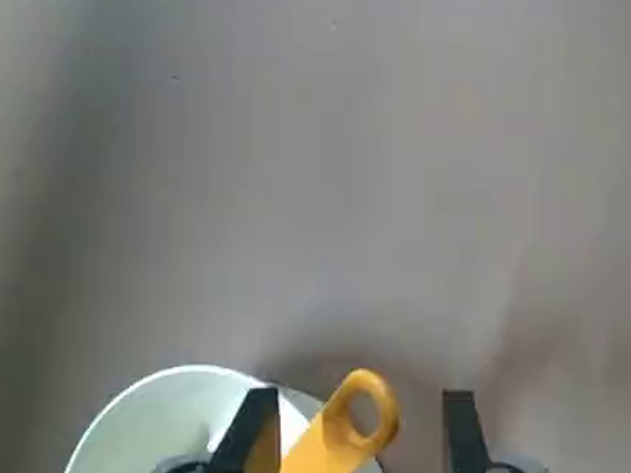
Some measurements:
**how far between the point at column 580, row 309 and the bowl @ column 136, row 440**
16cm

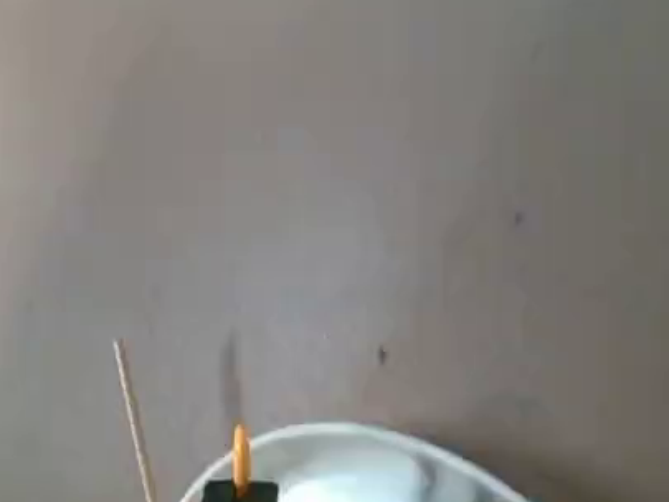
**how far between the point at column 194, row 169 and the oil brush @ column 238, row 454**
14cm

